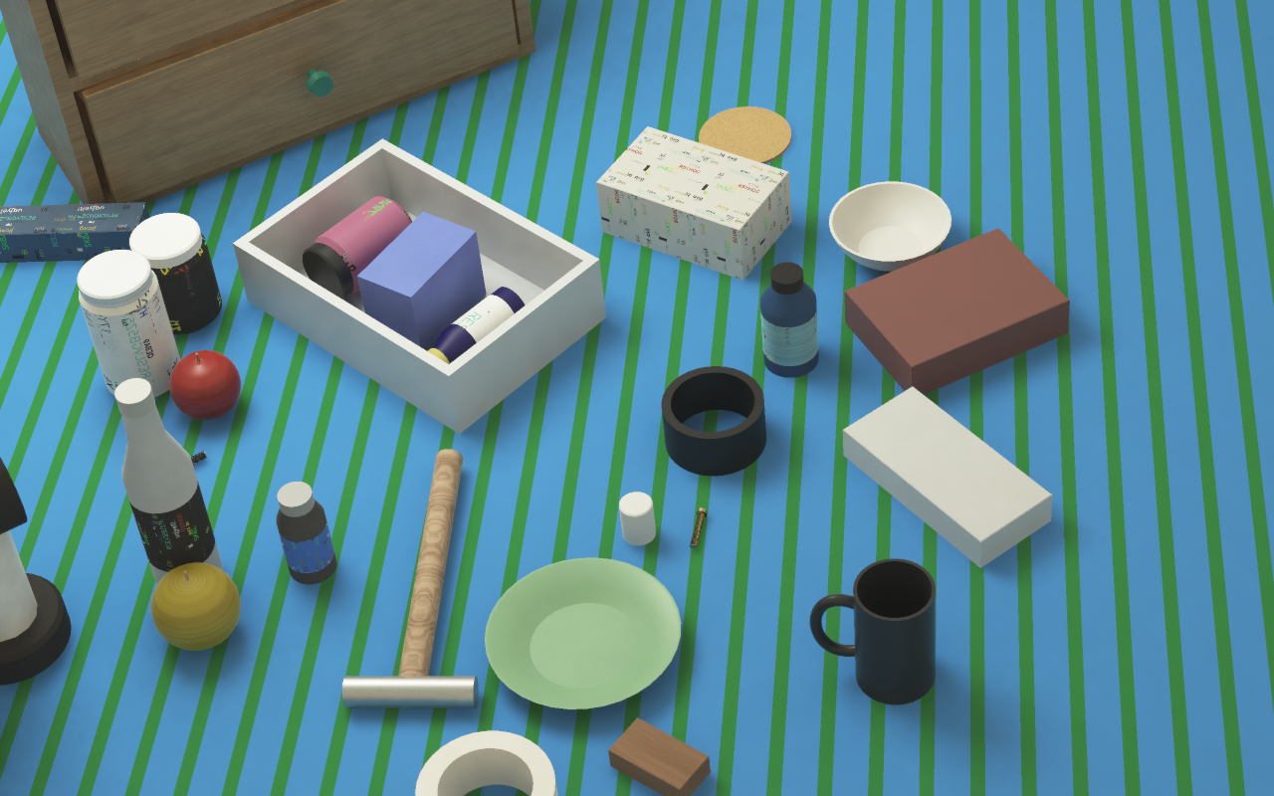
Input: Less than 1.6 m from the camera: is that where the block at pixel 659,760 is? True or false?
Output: false
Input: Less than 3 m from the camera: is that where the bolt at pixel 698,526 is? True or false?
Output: true
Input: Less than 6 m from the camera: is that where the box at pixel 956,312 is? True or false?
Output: true
